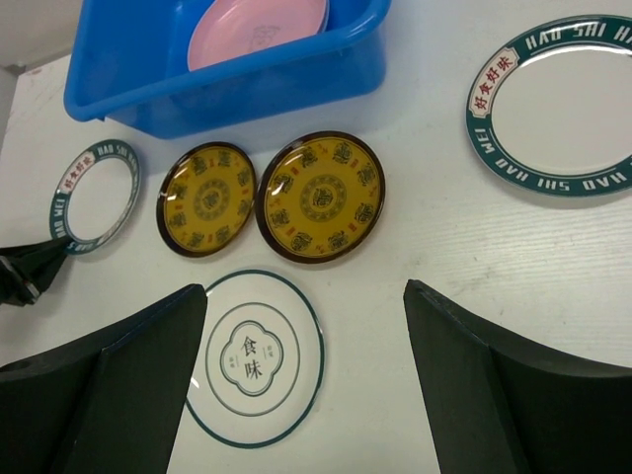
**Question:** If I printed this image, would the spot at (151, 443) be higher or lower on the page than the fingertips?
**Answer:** The spot at (151, 443) is lower in the image.

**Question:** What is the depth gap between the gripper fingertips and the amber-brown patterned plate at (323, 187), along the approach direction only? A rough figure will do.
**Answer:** Roughly 242 mm ahead of the tips.

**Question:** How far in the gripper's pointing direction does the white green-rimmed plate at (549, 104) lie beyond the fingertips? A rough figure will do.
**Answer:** About 252 mm.

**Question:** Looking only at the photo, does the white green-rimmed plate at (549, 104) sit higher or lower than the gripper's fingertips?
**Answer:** The white green-rimmed plate at (549, 104) is higher in the photo.

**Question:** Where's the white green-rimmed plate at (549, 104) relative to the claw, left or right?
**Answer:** Right, no doubt.

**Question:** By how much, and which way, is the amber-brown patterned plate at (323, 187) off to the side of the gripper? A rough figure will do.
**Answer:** Probably 13 mm to the right.

